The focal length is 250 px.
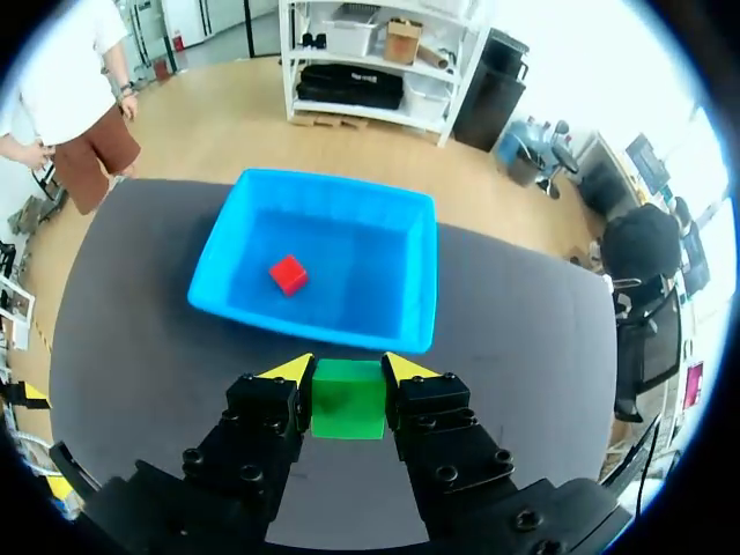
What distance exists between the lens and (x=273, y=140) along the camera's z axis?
138.7 centimetres

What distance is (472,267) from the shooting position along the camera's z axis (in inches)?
12.20

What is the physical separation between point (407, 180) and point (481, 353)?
1.228 meters

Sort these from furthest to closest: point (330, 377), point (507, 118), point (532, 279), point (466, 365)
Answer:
1. point (507, 118)
2. point (532, 279)
3. point (466, 365)
4. point (330, 377)

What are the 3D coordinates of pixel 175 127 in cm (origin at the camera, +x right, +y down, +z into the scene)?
(-159.2, -124.5, 142.0)

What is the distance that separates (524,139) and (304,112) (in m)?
1.629

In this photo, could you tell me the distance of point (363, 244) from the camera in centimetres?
30.7

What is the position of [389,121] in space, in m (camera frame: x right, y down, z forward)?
(0.235, -1.092, 1.562)

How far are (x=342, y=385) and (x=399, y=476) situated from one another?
0.700 feet

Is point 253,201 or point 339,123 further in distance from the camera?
point 339,123

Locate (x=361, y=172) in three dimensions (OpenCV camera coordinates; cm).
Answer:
(2.3, -54.9, 131.3)

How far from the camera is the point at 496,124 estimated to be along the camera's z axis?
4.318ft

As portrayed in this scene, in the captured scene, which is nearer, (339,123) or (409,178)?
(409,178)

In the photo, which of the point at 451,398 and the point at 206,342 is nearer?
the point at 451,398

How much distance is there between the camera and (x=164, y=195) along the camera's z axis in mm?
327

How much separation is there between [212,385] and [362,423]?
22.1cm

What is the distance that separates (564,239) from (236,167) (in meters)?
2.311

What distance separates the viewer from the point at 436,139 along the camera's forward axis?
1.531 m

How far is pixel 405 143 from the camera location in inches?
57.73

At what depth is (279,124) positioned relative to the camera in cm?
146.6

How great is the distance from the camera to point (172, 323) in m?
0.246

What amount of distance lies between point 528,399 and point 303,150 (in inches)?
60.93

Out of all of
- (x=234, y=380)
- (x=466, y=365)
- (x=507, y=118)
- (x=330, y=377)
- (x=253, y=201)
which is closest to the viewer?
(x=330, y=377)
